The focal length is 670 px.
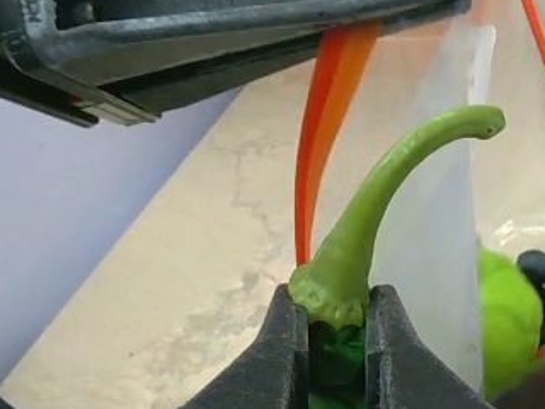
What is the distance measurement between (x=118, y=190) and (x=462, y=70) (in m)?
0.535

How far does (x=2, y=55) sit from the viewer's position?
136 mm

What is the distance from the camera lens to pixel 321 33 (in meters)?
0.137

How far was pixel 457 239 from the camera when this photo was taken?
17.6cm

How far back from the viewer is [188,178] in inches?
25.41

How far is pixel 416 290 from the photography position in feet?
0.589

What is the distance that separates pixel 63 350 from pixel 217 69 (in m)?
0.467

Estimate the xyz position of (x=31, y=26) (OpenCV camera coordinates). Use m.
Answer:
(-0.042, -0.031, 0.124)

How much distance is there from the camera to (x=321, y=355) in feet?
0.411

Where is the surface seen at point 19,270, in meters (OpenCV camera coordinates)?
(-0.221, 0.058, 0.612)

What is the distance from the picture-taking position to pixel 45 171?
0.618 meters

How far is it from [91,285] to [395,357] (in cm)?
54.0

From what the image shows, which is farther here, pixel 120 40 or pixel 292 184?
pixel 292 184

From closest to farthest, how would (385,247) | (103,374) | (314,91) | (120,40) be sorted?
(120,40), (314,91), (385,247), (103,374)

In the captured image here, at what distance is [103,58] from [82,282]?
0.548 meters

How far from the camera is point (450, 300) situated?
0.180 m

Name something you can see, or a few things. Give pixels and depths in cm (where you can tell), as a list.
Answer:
- long green cucumber (353, 241): 12.8 cm
- round green fruit (515, 307)

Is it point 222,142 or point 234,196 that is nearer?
point 234,196
